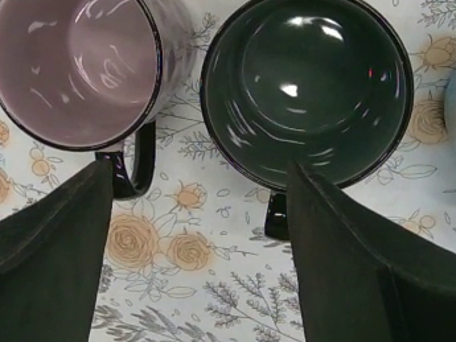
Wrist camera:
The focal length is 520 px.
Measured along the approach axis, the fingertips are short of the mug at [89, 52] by 15.0 cm.
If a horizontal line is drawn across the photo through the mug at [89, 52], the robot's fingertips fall below it.
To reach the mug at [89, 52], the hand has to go left.
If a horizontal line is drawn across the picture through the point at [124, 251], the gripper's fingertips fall above it.
